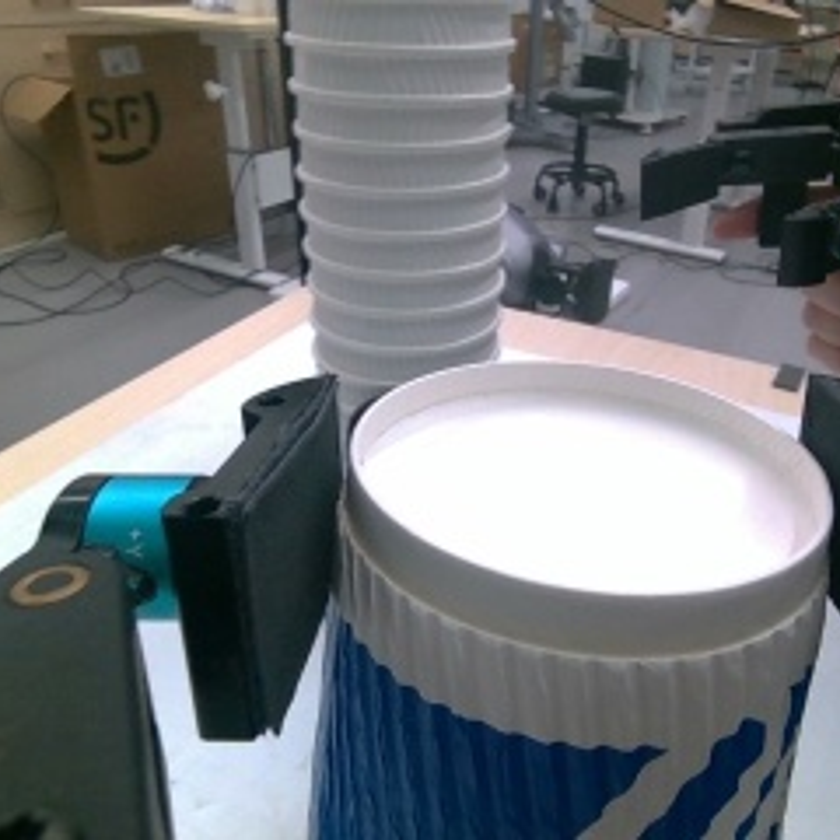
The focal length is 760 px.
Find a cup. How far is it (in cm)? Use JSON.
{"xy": [579, 603], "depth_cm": 7.1}
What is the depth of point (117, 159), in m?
2.281
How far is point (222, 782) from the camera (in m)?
0.287
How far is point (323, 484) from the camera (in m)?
0.093
